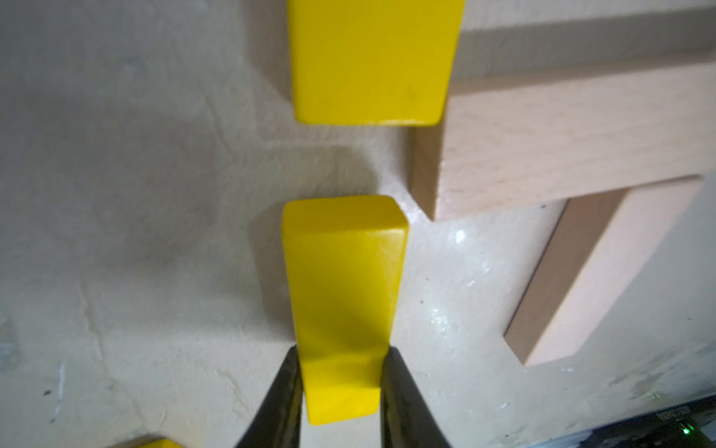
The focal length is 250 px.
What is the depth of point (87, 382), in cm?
9.4
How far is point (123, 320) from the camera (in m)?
0.08
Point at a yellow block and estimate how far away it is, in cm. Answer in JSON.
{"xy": [344, 235], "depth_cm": 6.2}
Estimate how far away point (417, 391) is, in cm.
7.1
